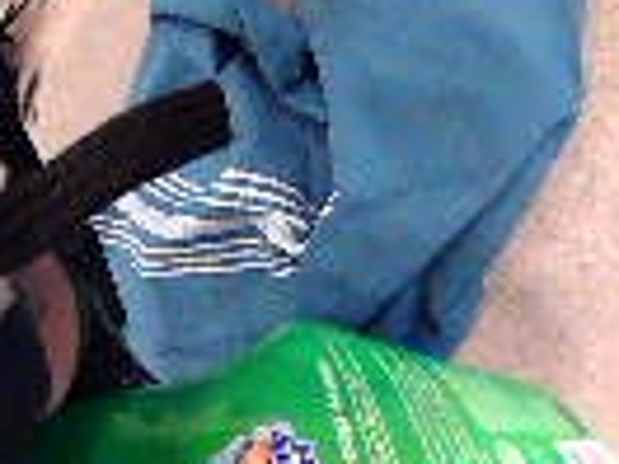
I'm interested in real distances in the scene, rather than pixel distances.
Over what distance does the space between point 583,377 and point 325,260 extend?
187mm

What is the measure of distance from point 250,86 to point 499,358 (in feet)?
0.721

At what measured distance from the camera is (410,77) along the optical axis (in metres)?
0.155

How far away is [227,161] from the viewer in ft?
0.632

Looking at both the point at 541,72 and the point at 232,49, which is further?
the point at 232,49

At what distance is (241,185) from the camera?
7.45 inches

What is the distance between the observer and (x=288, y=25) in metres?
0.188

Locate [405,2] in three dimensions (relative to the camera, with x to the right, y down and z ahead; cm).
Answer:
(3.3, -11.0, 15.3)

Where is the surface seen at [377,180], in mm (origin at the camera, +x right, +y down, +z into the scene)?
(30, -24, 164)

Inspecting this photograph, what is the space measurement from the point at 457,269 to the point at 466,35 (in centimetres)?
11.6

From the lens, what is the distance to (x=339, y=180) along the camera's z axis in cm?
18.0

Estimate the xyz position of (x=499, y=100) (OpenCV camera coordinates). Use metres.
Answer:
(0.076, -0.061, 0.138)

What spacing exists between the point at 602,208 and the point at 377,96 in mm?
149

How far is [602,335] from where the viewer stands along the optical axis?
16.6cm

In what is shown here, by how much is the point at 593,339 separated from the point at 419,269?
144mm

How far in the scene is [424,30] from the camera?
151 mm

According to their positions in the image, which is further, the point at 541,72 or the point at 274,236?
the point at 274,236

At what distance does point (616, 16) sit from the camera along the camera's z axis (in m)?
0.149

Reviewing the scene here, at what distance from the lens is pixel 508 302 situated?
19.1 cm
